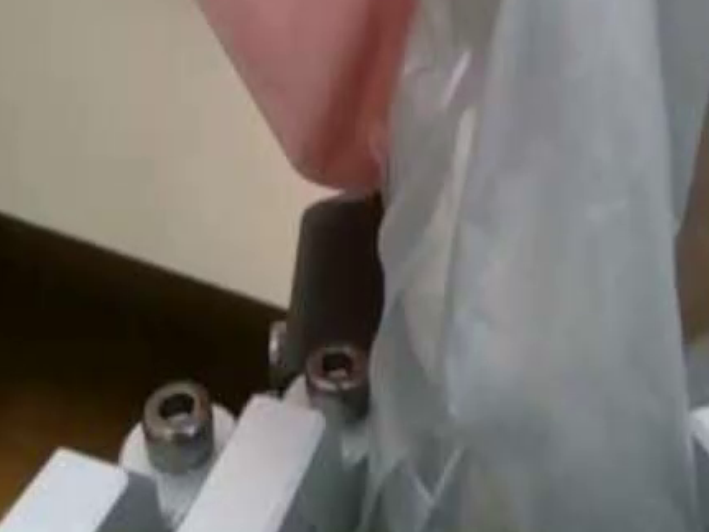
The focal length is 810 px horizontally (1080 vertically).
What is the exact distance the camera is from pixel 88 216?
1.314 feet

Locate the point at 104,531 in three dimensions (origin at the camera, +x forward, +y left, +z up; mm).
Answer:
(84, 25, -20)

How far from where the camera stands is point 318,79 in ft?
0.396

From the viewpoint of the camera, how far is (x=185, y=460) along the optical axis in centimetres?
10.0

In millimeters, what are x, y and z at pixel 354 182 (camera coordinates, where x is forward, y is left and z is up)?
(132, 0, 10)

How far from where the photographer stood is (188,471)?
100 millimetres

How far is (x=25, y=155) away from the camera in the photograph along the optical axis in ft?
1.274

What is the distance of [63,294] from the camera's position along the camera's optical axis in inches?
29.01

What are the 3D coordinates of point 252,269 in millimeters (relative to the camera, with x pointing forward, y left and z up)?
(411, 51, -1)

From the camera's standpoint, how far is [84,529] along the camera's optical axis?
83 millimetres

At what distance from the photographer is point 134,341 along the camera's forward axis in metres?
0.717

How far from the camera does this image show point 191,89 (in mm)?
373
